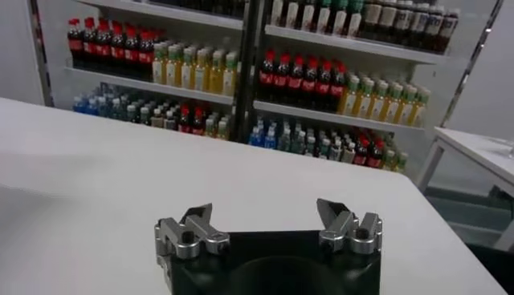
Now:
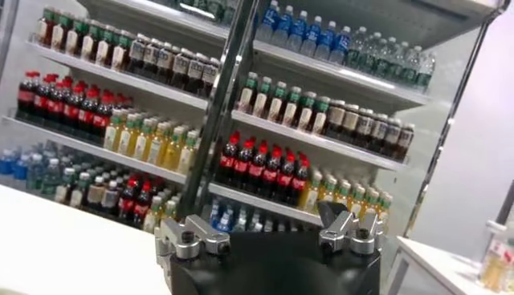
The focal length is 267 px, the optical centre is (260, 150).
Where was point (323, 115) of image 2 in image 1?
[358, 15]
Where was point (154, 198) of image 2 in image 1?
[207, 121]
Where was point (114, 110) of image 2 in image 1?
[154, 44]
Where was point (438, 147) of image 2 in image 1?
[485, 30]
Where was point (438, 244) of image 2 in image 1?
[477, 133]
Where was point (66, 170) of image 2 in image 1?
[128, 107]
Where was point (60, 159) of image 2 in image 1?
[120, 98]
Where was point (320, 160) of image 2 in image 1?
[355, 64]
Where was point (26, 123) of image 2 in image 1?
[83, 70]
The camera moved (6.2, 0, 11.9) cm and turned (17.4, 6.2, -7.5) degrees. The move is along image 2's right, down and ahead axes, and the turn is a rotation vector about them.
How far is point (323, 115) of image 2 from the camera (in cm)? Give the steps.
Same point in image 1: (358, 15)
Lens distortion: small
Without the rotation = (358, 15) rotated by (-17.4, -6.2, 7.5) degrees = (329, 118)
Shift in x = 329 - 323 = 6 px, too small to triangulate
Depth ~ 124.1 cm
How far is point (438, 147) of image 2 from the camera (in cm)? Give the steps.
Same point in image 1: (485, 30)
Lens distortion: small
Without the rotation = (485, 30) rotated by (-17.4, -6.2, 7.5) degrees = (434, 147)
Shift in x = 434 - 438 = -4 px, too small to triangulate
Depth ~ 112.6 cm
